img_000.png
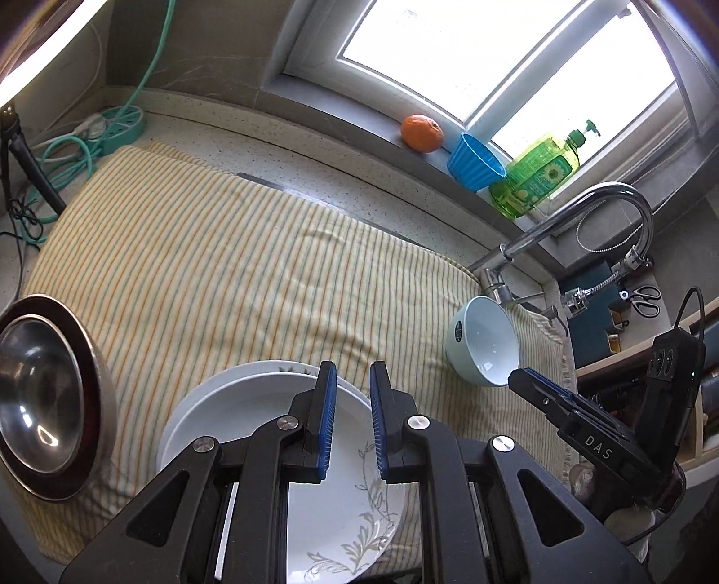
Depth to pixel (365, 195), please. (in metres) 0.437
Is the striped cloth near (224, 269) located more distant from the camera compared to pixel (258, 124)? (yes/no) No.
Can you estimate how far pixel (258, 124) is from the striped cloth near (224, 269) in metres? 0.279
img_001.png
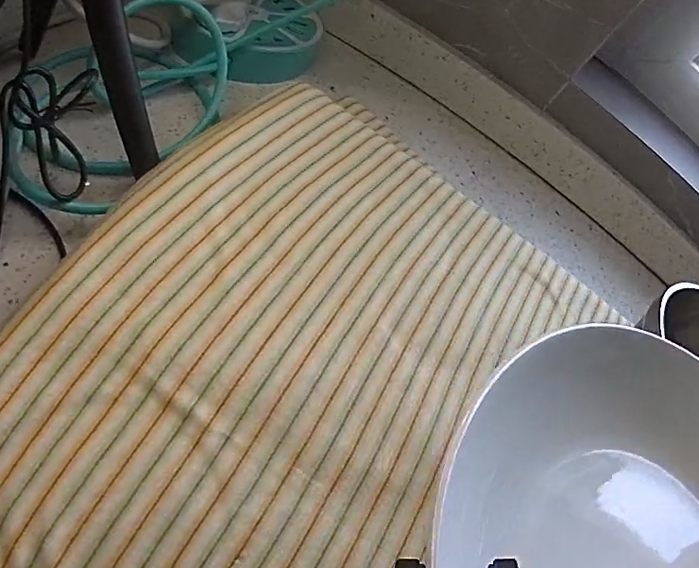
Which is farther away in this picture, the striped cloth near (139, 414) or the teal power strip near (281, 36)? teal power strip
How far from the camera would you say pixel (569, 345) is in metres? 0.158
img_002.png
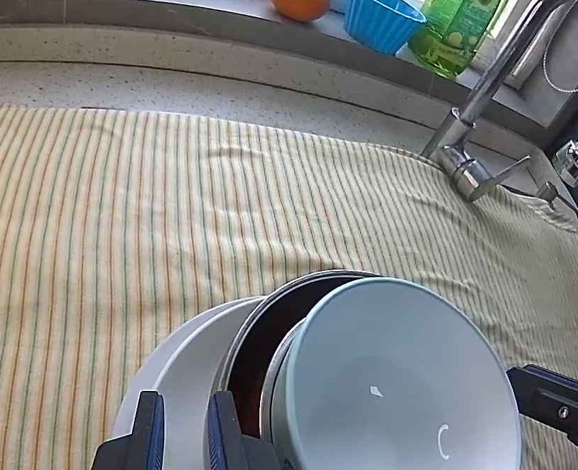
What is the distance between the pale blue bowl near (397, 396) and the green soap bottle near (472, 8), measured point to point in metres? 0.563
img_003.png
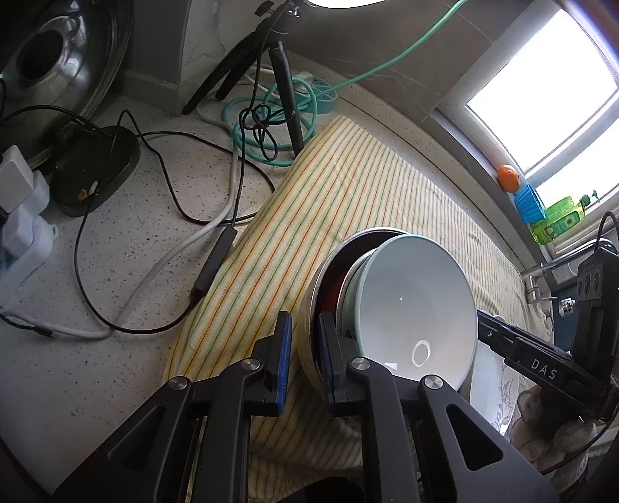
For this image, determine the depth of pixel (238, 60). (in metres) 0.187
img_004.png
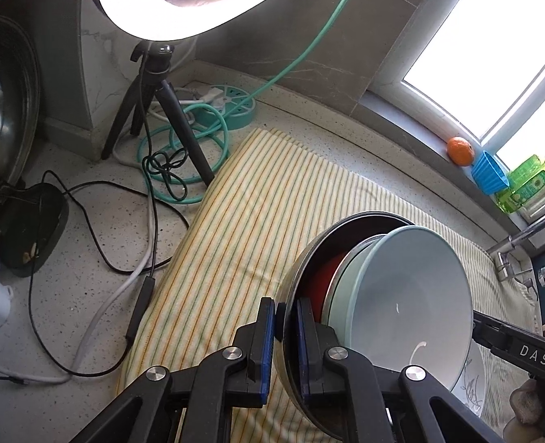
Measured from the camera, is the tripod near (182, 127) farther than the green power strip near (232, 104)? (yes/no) No.
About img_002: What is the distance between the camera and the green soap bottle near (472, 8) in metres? 0.508
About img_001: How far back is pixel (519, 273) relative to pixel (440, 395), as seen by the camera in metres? 0.082
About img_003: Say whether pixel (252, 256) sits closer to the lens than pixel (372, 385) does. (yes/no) No.
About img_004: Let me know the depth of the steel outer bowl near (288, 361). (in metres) 0.101
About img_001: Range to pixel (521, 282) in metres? 0.338
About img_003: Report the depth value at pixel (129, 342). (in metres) 0.153
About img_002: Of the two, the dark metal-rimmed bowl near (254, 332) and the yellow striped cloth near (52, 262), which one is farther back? yellow striped cloth
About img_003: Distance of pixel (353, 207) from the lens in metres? 0.254
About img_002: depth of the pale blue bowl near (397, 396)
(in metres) 0.155
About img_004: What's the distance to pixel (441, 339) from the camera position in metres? 0.121
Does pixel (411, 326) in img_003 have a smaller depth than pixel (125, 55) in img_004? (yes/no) Yes.
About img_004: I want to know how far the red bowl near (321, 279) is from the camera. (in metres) 0.119
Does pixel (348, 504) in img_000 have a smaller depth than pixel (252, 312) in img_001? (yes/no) Yes.
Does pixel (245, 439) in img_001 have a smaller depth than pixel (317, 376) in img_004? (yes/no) No.
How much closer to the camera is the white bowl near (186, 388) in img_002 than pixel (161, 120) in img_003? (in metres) 0.070
